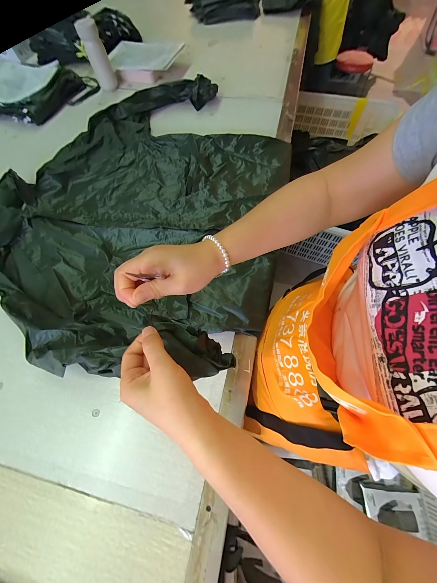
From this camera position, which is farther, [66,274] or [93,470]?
[66,274]

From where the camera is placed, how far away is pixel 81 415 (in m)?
0.44

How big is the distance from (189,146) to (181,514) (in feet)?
2.89

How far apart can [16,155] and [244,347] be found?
3.368 feet

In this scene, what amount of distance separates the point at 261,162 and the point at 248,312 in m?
0.48

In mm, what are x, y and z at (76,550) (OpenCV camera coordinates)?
(-230, 419, 361)

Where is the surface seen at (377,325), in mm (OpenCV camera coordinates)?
(125, 26, 176)

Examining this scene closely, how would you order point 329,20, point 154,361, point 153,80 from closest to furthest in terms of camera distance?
point 154,361, point 153,80, point 329,20

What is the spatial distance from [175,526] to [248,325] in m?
0.36

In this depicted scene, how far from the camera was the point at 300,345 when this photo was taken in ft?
1.05

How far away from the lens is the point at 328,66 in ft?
5.60

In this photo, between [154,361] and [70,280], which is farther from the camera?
[70,280]

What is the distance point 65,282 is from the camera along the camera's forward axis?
1.761 ft

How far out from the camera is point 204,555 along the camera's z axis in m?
0.35

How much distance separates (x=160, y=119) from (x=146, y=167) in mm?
264

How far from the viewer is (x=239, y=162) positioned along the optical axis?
2.246 feet

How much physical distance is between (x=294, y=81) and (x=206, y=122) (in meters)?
0.41

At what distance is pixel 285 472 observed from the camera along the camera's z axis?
204 millimetres

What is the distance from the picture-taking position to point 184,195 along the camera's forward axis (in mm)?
633

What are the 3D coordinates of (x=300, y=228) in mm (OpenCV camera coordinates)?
(112, -86, 305)

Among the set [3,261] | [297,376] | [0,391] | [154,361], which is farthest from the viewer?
[3,261]

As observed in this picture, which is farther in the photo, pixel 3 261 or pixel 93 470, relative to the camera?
pixel 3 261

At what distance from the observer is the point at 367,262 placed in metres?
0.20
